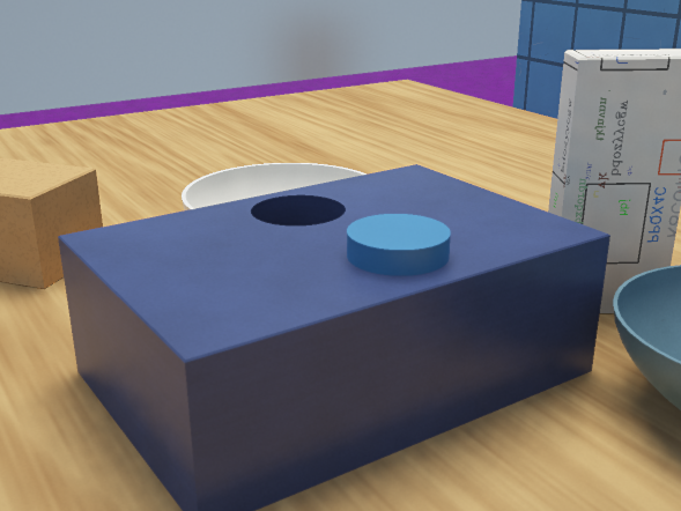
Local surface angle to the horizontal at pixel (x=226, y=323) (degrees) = 0
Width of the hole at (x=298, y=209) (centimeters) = 3.4
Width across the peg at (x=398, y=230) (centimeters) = 3.2
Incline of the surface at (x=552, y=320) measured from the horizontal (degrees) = 90
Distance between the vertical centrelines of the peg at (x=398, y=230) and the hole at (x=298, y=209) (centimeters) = 5.5
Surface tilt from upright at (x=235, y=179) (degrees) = 14
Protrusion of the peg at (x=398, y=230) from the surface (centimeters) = 0.8
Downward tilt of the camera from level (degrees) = 22
